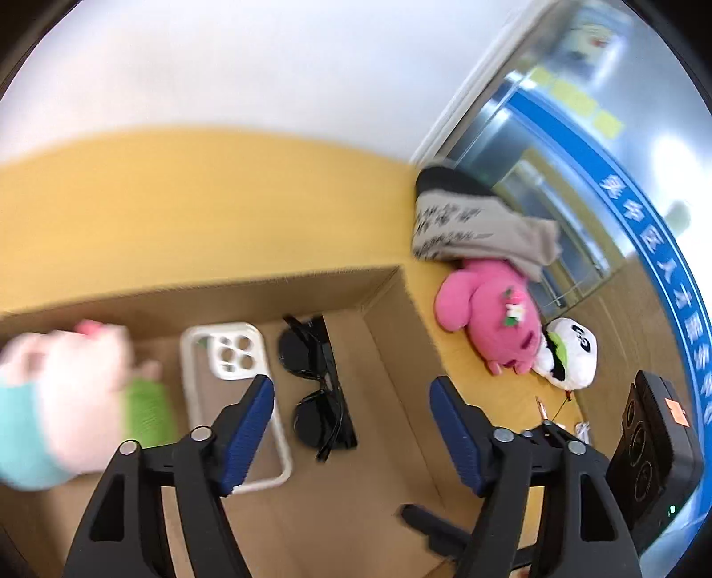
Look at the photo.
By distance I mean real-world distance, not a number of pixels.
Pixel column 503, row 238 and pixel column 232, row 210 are 42.5 cm apart.
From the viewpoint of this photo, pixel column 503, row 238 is 39.7 cm away.
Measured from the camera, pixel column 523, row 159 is 56.5 cm away.
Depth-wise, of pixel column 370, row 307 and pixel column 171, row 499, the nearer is pixel column 171, row 499.
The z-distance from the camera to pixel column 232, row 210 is 34.4 cm.
